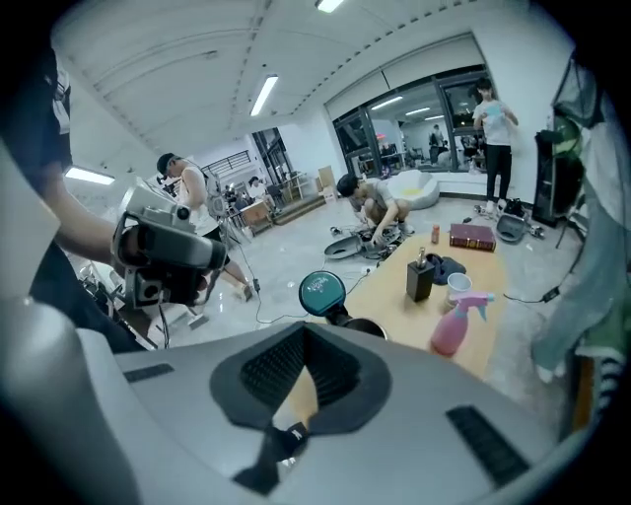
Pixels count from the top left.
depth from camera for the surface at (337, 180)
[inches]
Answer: About 154.7in.
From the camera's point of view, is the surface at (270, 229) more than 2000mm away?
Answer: Yes.
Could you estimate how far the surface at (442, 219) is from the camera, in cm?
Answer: About 153.9cm.
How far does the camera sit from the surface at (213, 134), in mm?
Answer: About 2654mm.
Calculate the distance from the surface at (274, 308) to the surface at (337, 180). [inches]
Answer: About 150.2in.
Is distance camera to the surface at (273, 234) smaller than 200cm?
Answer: No.
